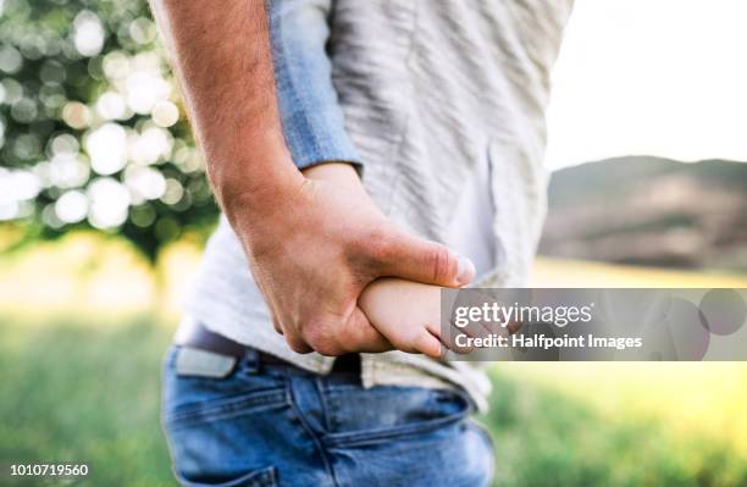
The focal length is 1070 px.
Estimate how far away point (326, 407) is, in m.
0.925
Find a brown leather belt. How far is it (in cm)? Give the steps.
Pixel: (238, 349)
Edges: (177, 335), (358, 369)
Size in pixels = sqrt((358 - 177)^2 + (369 - 335)^2) = 184 px
Actual size ≈ 17.0 cm
Distance from the camera = focal length * actual size / size in pixels = 1070 * 17.0 / 184 = 98.9 cm
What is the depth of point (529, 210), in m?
1.033
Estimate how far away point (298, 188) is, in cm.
81.7
